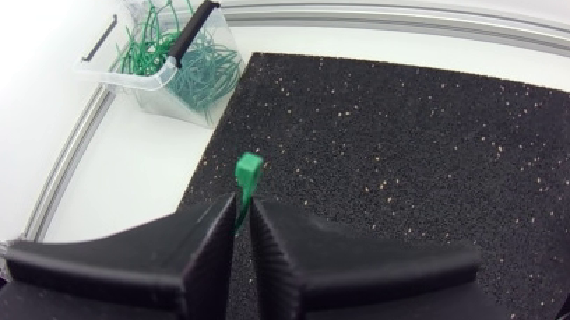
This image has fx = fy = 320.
Q1. Give the depth of the spot at column 78, row 35 relative to the camera. Tell me briefly.
A1. Maybe 58.0 cm.

Q2. Distance of the spot at column 412, row 41 from the lens? Tell me briefly.
A2. Its depth is about 47.3 cm.

Q3. Does the spot at column 235, row 136 or the spot at column 83, row 185 sit farther from the camera? Tell me briefly.
A3. It's the spot at column 83, row 185.

Q4. In terms of distance from the camera, does the spot at column 477, row 214 exceed the spot at column 394, row 113? (yes/no)
A4. no

Q5. Is it more than 25 cm from the camera to the spot at column 41, row 64? (yes/no)
A5. yes

